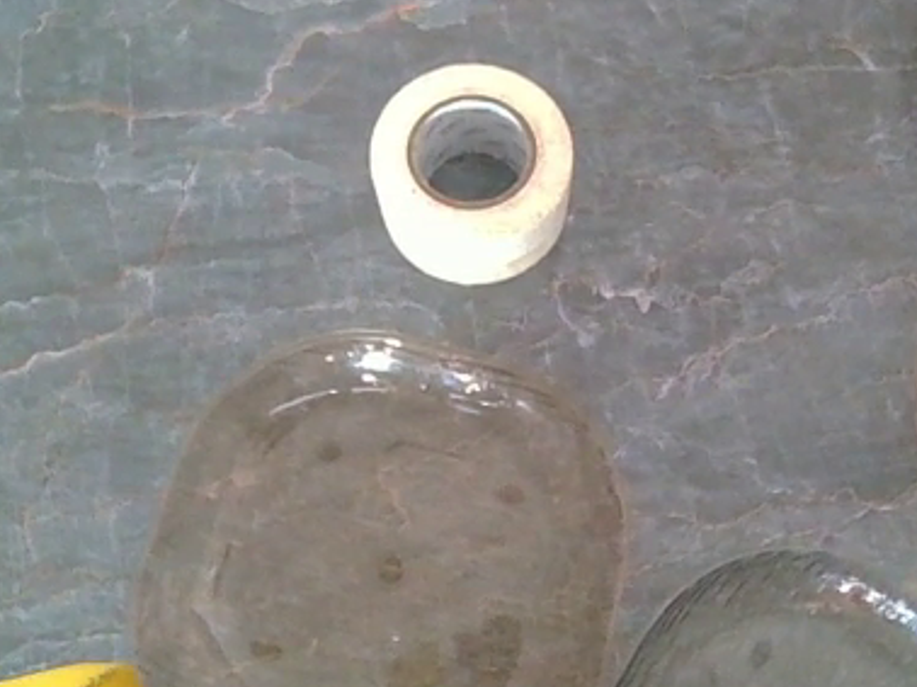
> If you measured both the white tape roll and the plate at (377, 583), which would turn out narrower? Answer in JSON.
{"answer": "white tape roll"}
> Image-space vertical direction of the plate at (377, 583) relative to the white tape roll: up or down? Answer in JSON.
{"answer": "down"}
